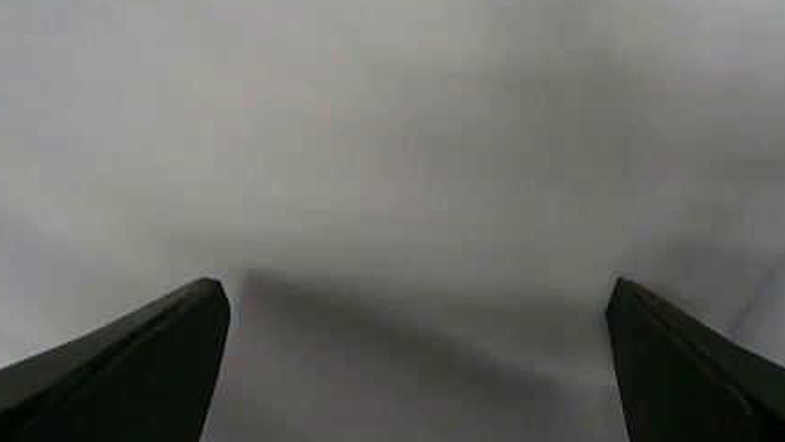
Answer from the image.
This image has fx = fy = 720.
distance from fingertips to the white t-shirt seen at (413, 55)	0.050 m
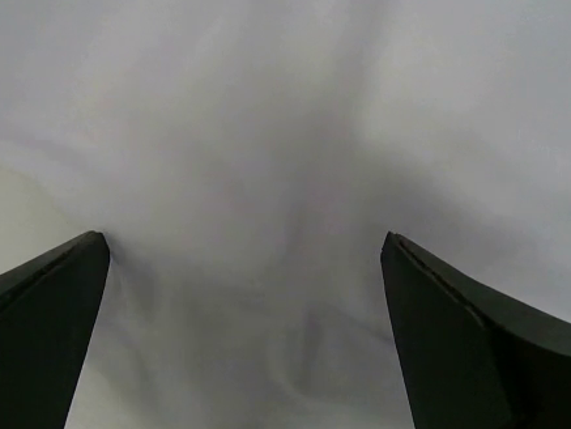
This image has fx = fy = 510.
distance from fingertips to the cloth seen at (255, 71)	0.060 m
